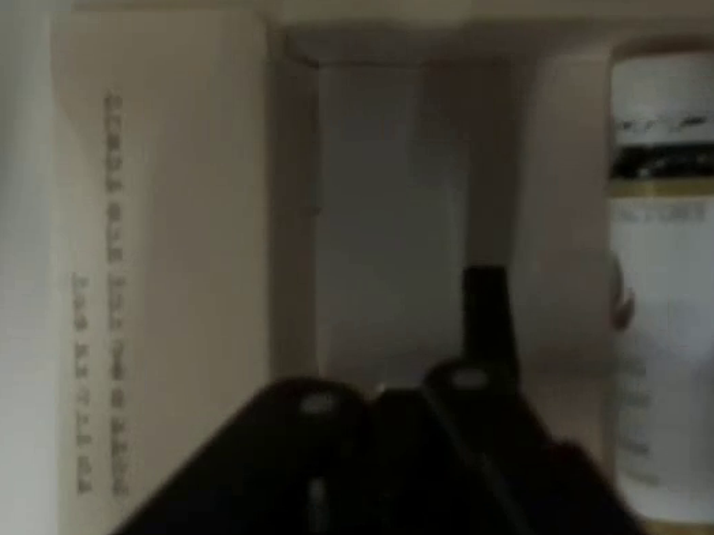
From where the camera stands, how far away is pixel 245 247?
15.5 centimetres

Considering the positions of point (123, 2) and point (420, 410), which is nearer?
point (420, 410)

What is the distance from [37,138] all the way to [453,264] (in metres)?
0.081

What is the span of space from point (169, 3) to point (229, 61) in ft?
0.051

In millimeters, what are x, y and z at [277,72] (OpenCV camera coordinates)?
(-12, -31, 158)

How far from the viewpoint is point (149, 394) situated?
0.158 meters

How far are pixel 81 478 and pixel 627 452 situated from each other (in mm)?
85

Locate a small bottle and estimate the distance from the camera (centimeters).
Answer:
(687, 339), 14.8 centimeters

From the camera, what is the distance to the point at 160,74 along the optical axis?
15.6cm

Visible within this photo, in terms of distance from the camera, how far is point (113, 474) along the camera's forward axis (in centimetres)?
16.0

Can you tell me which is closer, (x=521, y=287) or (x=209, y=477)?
(x=209, y=477)

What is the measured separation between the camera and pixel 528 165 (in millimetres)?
171

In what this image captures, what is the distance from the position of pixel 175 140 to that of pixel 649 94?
0.074m

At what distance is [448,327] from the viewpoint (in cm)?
17.5

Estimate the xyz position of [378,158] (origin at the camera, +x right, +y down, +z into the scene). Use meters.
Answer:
(0.004, -0.019, 0.175)

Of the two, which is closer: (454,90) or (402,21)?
(402,21)

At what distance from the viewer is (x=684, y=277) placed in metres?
0.148

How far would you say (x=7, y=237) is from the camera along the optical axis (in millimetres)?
193
